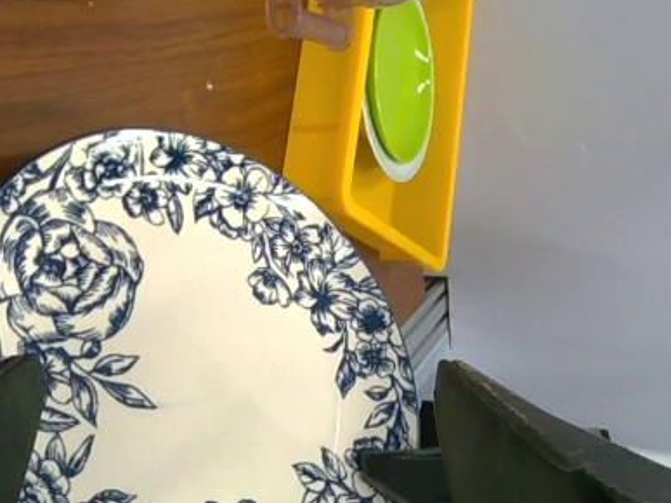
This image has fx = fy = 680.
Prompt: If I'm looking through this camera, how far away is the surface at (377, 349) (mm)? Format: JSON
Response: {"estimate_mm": 339}

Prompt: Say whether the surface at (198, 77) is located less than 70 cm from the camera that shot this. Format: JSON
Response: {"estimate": true}

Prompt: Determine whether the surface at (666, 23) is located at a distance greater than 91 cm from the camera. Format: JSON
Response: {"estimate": false}

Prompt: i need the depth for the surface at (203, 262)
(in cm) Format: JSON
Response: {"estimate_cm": 30.5}

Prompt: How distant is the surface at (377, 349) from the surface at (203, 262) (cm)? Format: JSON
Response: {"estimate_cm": 9.7}

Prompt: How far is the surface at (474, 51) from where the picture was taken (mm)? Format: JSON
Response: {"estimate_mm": 775}

